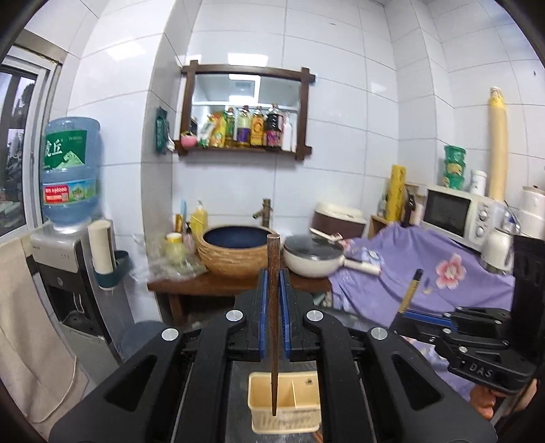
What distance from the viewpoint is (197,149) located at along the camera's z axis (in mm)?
1011

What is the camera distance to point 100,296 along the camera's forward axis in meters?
0.557

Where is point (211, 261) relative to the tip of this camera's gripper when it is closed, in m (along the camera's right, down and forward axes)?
(-0.250, 0.133, 0.695)

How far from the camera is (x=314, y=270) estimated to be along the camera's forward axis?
2.808ft

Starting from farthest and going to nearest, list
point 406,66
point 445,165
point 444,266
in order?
point 406,66
point 445,165
point 444,266

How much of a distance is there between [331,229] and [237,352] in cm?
102.5

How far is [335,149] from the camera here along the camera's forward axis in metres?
1.198

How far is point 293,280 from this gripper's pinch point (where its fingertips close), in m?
0.784

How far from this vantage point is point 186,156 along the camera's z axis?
106.6 cm

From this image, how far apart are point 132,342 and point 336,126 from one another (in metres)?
1.591

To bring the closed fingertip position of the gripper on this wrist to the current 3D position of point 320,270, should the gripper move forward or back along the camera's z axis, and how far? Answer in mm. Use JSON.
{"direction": "forward", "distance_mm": 724}

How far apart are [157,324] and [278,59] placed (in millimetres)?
1599

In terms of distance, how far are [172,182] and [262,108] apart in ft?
2.131

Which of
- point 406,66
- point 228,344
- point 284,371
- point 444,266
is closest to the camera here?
point 228,344

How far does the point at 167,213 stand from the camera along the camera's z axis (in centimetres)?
102.3

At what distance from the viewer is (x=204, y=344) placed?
61 mm

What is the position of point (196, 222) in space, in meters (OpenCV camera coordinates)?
(-0.408, 0.010, 1.077)

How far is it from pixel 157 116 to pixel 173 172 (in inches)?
15.38

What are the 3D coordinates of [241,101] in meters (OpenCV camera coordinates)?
(-0.176, -0.671, 1.046)

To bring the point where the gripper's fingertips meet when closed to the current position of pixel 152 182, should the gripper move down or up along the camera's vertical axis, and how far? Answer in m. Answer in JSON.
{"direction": "up", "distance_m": 0.202}

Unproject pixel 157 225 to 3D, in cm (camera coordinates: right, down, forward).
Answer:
(-54.3, 2.3, 88.4)

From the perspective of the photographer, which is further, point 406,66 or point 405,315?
point 406,66

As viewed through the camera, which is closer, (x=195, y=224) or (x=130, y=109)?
(x=130, y=109)

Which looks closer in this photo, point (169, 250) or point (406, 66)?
point (169, 250)

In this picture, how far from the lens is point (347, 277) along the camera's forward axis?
88.1 cm

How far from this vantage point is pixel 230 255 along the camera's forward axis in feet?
2.595

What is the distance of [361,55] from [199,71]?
3.652 feet
